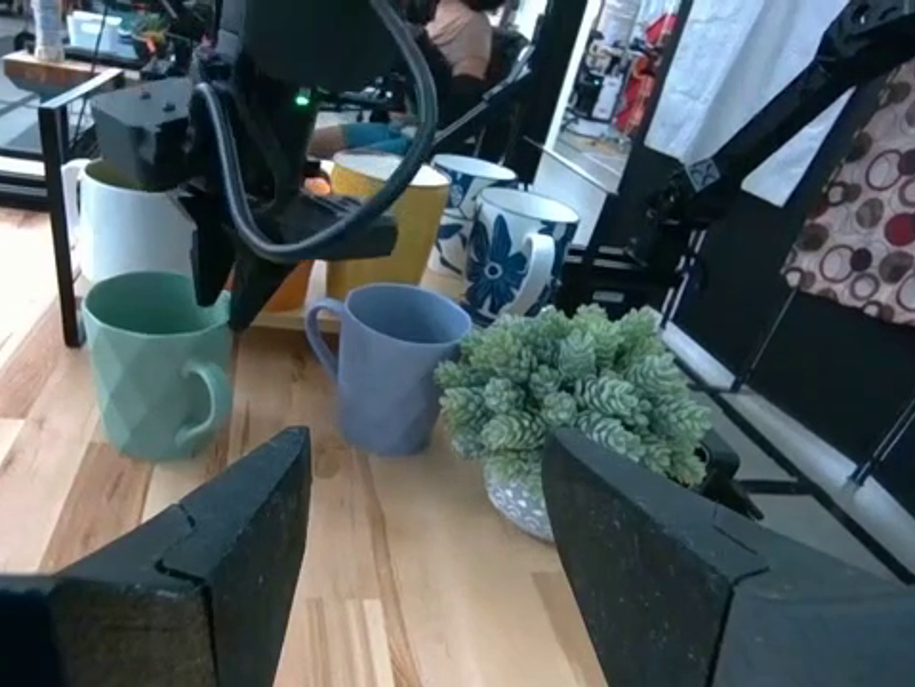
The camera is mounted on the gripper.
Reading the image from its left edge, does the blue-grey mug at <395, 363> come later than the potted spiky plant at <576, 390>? No
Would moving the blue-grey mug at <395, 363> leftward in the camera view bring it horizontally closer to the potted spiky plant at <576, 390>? No
